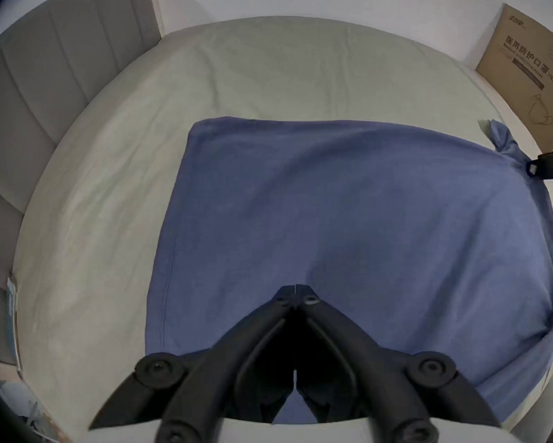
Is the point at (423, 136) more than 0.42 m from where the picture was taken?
No

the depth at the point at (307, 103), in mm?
210 mm

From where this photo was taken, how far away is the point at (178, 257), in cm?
14.6 cm

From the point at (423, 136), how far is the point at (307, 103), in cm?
15.3 cm

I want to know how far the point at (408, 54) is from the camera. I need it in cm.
33.6 cm

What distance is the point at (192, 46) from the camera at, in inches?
13.4 in

